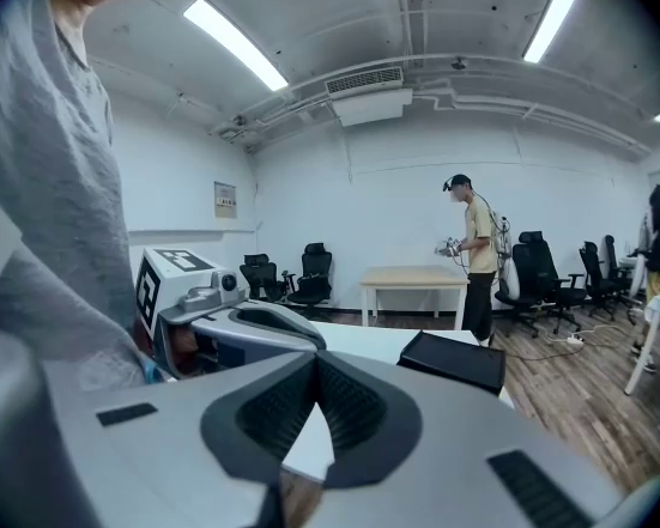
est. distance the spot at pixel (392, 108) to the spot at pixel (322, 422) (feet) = 9.4
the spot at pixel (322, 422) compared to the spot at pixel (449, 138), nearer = spot at pixel (322, 422)
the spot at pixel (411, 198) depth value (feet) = 7.5
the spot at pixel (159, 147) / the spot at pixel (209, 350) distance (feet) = 8.6
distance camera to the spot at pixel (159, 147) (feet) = 4.4
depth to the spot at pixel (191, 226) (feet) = 6.2
